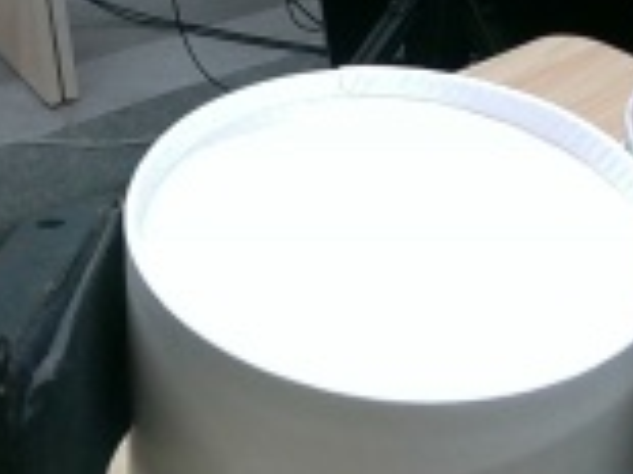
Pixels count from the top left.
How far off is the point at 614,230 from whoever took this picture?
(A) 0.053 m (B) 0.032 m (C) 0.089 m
(C)
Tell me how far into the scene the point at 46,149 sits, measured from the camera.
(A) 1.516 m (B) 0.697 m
(A)
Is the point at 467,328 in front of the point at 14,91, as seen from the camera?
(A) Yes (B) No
(A)
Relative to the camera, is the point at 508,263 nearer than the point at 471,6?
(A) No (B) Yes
(B)
